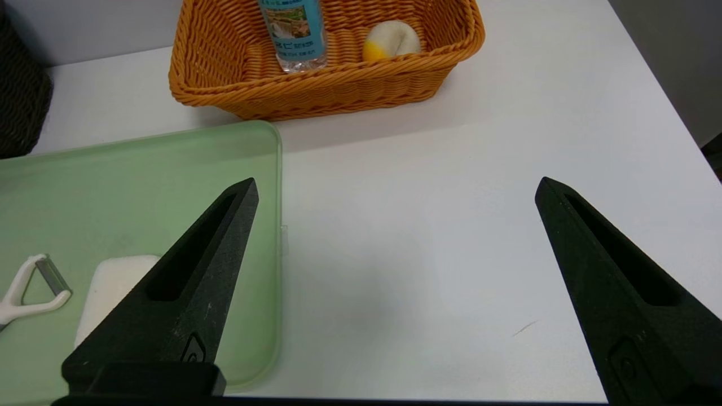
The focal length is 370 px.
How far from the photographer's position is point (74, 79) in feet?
1.62

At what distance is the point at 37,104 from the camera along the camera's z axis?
454 millimetres

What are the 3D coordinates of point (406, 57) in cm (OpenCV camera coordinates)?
(3.7, -13.0, 32.0)

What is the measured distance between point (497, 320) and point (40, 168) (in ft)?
1.72

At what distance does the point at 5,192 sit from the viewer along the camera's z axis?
41.7cm

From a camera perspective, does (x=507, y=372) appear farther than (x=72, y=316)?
No

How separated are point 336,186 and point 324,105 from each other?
0.09 metres

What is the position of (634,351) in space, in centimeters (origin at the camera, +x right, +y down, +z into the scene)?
(5.1, 2.8, 6.8)

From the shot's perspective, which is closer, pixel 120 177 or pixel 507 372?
pixel 507 372

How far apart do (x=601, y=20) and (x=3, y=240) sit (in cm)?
71.9

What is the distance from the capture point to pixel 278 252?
34.4cm

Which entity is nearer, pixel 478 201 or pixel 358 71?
pixel 358 71

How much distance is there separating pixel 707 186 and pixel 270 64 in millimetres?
471

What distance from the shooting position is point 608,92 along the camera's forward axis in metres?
0.39

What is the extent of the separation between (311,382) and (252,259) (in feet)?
0.40

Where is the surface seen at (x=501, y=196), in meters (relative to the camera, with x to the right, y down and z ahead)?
(0.130, -0.008, 0.346)

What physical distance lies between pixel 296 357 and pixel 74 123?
0.41 m

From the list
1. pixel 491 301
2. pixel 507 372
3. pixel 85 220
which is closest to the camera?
pixel 507 372

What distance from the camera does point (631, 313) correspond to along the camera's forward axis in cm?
6.9

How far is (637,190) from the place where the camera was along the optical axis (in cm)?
33.3

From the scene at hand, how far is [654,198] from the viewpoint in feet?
1.08

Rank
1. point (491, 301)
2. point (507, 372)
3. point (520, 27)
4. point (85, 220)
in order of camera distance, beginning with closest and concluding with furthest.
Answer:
point (507, 372)
point (491, 301)
point (85, 220)
point (520, 27)

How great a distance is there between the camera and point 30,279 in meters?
0.36
